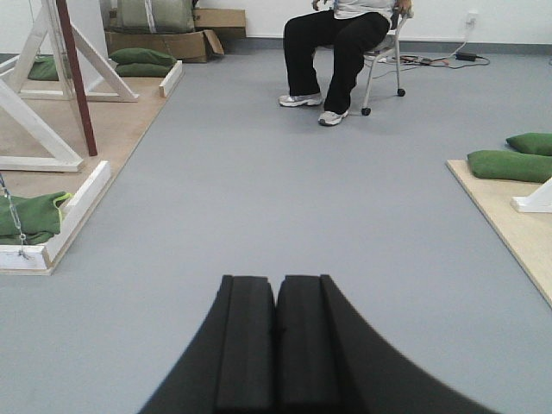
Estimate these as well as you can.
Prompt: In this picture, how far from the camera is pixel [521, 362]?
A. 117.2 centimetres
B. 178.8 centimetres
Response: A

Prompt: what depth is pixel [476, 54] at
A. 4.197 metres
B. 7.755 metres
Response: A

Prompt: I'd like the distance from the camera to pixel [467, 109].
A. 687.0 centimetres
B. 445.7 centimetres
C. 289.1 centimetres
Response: C

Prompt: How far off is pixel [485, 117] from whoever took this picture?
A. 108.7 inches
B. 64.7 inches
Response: A

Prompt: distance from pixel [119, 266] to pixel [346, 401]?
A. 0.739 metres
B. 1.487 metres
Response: B

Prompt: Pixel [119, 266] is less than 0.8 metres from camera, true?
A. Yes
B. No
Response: B

